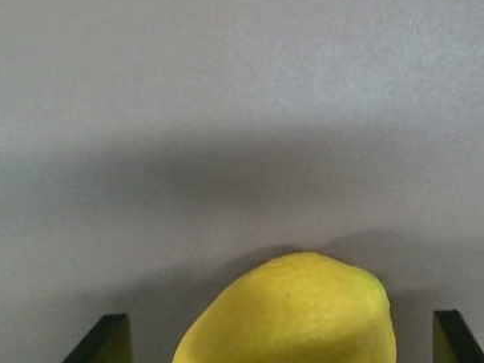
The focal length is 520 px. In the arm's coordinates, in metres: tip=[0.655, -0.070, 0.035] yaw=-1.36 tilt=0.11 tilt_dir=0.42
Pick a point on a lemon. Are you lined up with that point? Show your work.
Lemon: pixel (282, 357)
Going straight down, the gripper lands at: (283, 319)
Error right in the image ≈ 0.000 m
Error up in the image ≈ -0.009 m
Image right, in the arm's axes = (cos(yaw), sin(yaw)) = (cos(-1.36), sin(-1.36)) = (0.209, -0.978)
Image up, in the arm's axes = (-sin(yaw), cos(yaw)) = (0.978, 0.209)
Move = error right × image right + error up × image up = 0.000 × (0.209, -0.978) + (-0.009) × (0.978, 0.209) = (-0.009, -0.002) m
New position = tip + move = (0.655, -0.070) + (-0.009, -0.002) = (0.646, -0.072) m
Distance to move = √((-0.009)² + (-0.002)²) = 0.009 m
Lined up (within 0.02 m)? 0.009 < 0.02, so yes
